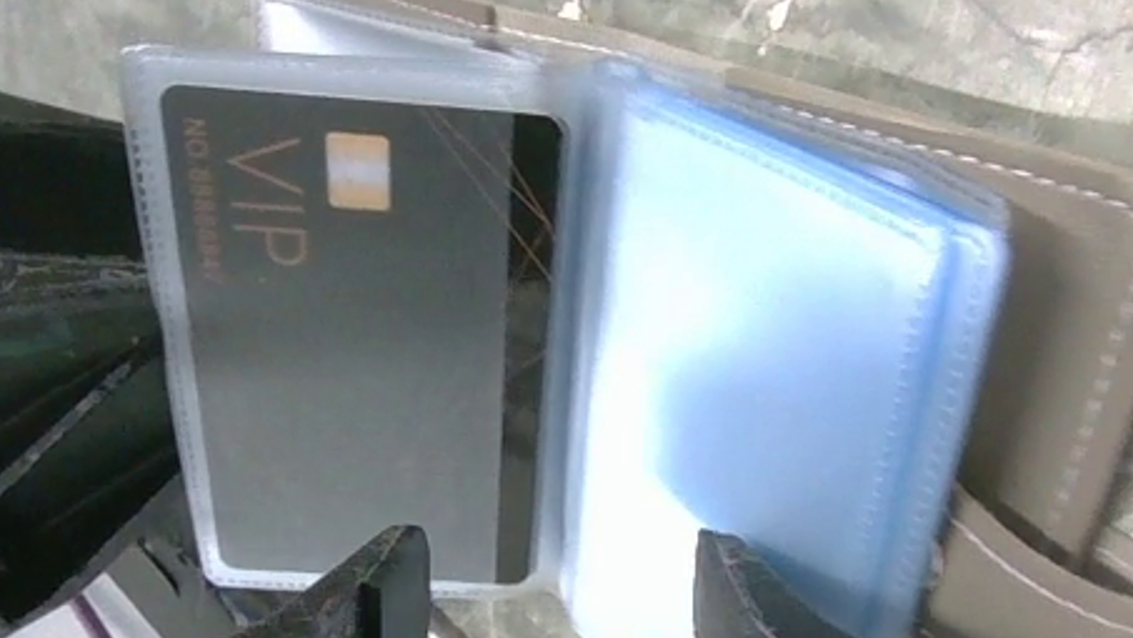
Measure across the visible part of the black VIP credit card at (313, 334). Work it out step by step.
Actual size ≈ 5.3 cm
Edge pixels: (190, 326), (542, 351)
Size in the image = √((542 − 190)² + (351 − 326)²) = 353 px
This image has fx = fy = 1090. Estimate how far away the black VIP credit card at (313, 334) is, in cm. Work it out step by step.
Depth = focal length × actual size ÷ size in the image = 1090 × 5.3 ÷ 353 = 16.4 cm
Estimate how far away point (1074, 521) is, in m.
0.131
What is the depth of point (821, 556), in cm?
13.9
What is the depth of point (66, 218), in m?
0.190
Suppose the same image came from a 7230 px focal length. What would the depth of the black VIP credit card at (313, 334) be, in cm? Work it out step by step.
Depth = focal length × actual size ÷ size in the image = 7230 × 5.3 ÷ 353 = 108.6 cm
